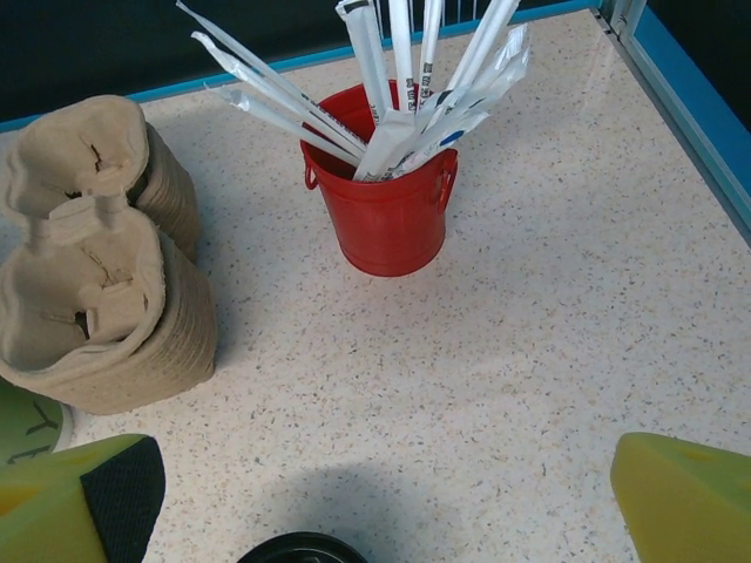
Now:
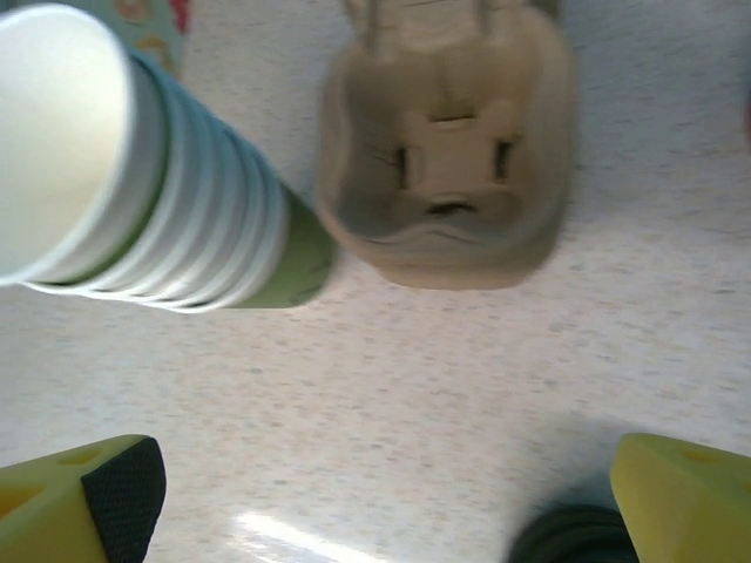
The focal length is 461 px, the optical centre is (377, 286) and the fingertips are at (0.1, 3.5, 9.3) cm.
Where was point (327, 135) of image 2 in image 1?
[1, 311]
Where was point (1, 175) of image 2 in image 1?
out of view
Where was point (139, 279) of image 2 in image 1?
out of view
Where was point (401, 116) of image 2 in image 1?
[80, 291]
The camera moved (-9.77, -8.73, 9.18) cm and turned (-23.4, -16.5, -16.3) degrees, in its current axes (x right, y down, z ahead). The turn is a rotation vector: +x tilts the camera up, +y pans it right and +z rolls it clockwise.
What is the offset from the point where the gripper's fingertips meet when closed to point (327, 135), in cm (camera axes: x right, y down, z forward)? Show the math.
Match in image 1: (1, 311)
Lens distortion: small
With the camera's turn undone = (1, 311) rotated by (23.4, 16.5, 16.3) degrees = (192, 44)
Disparity in x = 192 - 327 = -135 px
Pixels from centre = 192 - 377 = -185 px
Depth = (focal length * move right - pixels from centre * move ahead) / disparity = (461 * (-9.77) - (-185) * 9.18) / (-135) = (-4503.97 - (-1698.3)) / (-135) = -2805.67 / (-135) = 20.8 cm
Right of the camera = (x - centre x) * depth / focal length = (327 - 377) * 20.8 / 461 = -2.3 cm
Down from the camera = (y - centre y) * depth / focal length = (135 - 286) * 20.8 / 461 = -6.8 cm
Offset = (right, down, depth) - fingertips = (-2.3, -6.8, 20.8) - (0.1, 3.5, 9.3) = (-2.4, -10.3, 11.5) cm
Between the fingers? no
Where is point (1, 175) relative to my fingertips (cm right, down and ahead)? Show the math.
Match in image 1: out of view, so can't triangulate
Estimated depth ~ 16.4 cm
Right of the camera = (x - centre x) * depth / focal length = (1 - 377) * 16.4 / 461 = -13.4 cm
Down from the camera = (y - centre y) * depth / focal length = (175 - 286) * 16.4 / 461 = -3.9 cm
Offset = (right, down, depth) - fingertips = (-13.4, -3.9, 16.4) - (0.1, 3.5, 9.3) = (-13.5, -7.4, 7.1) cm
Between the fingers? no
